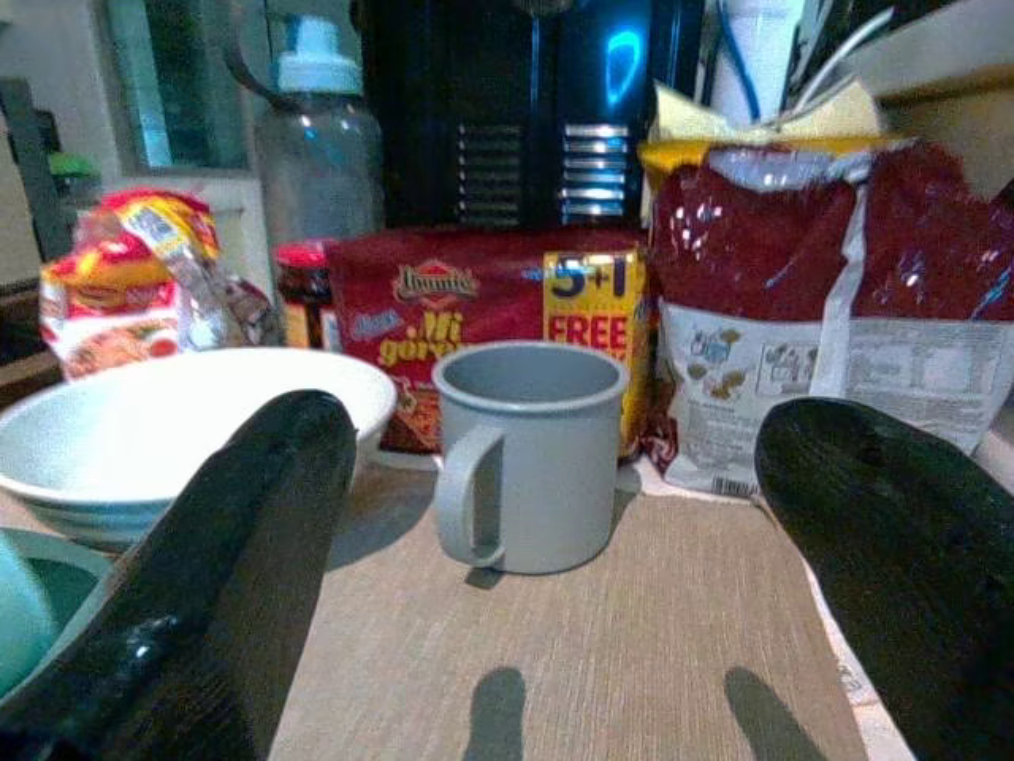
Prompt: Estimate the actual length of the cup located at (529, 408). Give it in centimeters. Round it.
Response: It measures roughly 11 centimeters.

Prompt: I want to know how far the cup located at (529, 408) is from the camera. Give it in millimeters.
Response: 236 millimeters from the camera.

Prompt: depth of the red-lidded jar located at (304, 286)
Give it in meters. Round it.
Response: Roughly 0.41 meters from the viewpoint.

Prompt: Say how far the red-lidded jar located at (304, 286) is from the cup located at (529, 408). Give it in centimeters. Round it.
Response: About 24 centimeters.

